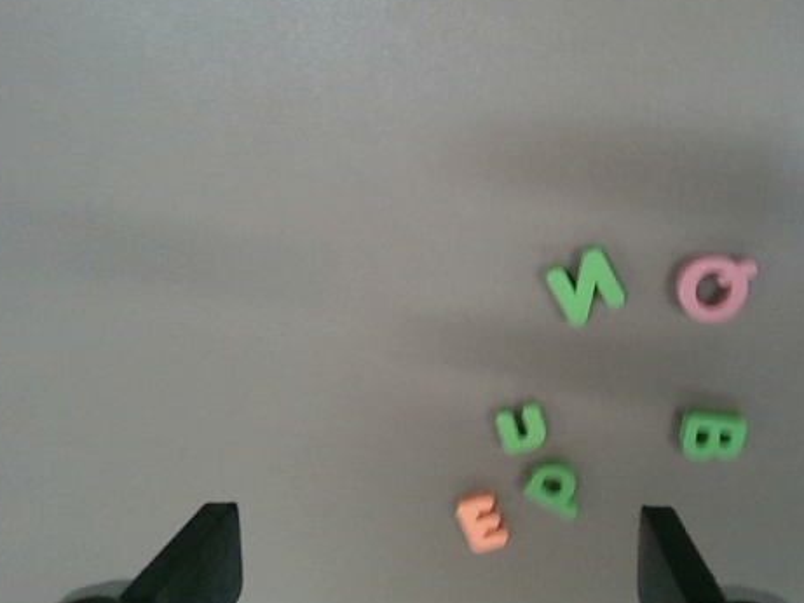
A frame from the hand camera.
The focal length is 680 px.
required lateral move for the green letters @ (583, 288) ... right
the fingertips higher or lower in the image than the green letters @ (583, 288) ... lower
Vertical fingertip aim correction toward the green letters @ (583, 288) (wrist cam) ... up
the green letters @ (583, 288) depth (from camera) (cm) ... 33.4
